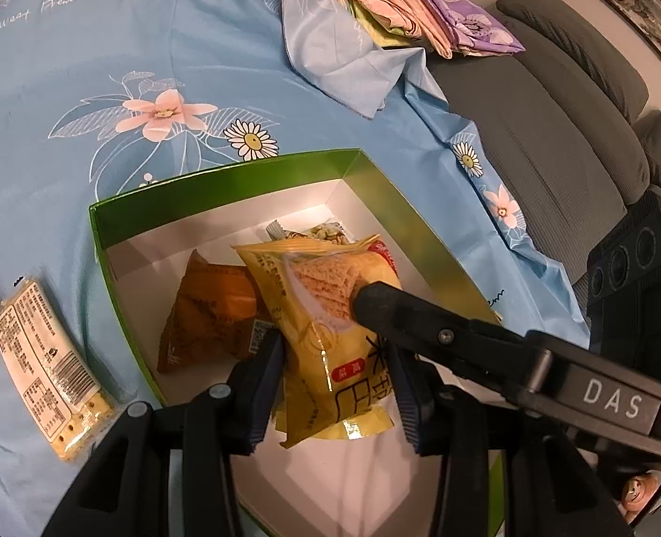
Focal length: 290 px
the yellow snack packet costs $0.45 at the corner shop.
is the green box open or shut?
the green box is open.
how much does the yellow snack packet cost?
it costs $0.45.
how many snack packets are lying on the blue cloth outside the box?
there's one packet on the cloth outside the box.
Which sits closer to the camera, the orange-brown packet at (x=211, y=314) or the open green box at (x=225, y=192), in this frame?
The orange-brown packet
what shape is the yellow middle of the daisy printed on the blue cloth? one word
round
